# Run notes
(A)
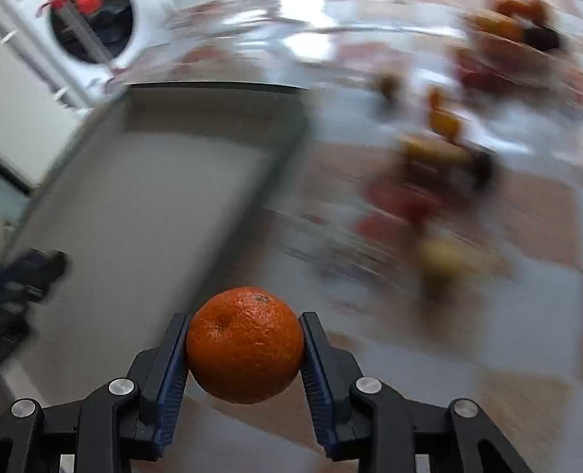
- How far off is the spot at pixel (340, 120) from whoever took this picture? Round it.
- 23 cm
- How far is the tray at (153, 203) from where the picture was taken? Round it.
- 23 cm
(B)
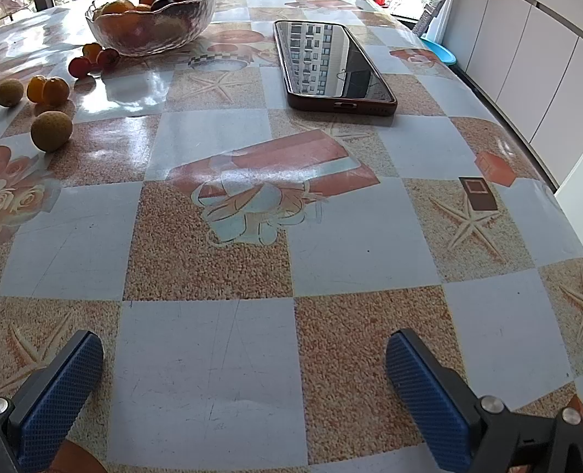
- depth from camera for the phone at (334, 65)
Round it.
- 22 cm
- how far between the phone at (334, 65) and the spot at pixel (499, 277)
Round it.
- 18 cm
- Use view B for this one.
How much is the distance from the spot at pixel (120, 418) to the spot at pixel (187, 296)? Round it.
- 5 cm
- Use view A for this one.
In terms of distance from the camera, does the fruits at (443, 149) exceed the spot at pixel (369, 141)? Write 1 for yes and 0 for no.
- 0
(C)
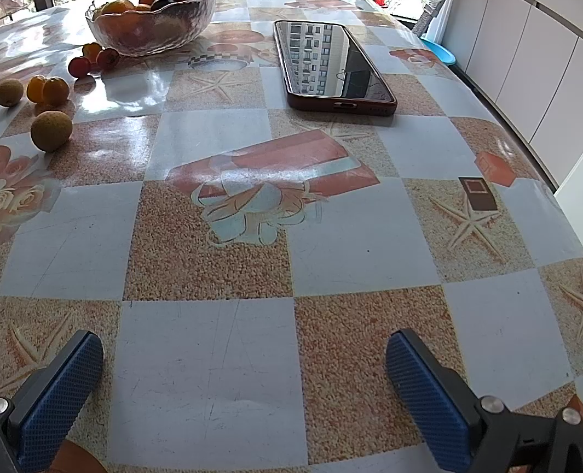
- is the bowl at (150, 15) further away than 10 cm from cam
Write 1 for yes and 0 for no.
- 1
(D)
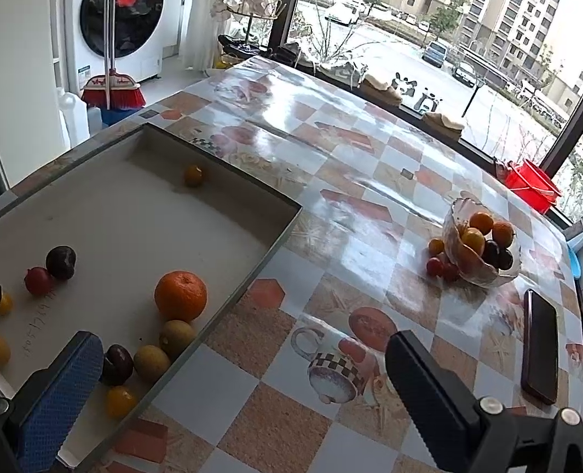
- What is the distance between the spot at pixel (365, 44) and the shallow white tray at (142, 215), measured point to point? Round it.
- 232 cm
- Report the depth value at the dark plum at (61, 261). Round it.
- 21 cm
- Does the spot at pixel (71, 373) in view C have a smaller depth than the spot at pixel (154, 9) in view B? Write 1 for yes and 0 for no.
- 1
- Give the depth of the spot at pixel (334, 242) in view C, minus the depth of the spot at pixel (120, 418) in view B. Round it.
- 5 cm
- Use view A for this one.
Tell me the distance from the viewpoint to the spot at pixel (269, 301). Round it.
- 10 cm
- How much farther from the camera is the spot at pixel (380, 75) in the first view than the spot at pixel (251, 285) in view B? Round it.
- 9 cm
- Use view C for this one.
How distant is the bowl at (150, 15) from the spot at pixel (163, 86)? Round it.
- 6 cm
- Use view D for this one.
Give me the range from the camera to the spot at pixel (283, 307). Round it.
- 27 cm
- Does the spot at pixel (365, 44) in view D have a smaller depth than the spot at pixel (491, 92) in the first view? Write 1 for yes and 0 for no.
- 0
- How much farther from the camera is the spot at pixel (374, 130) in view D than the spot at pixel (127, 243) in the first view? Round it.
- 32 cm
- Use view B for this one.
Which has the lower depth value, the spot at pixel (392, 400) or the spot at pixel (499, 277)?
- The spot at pixel (392, 400)
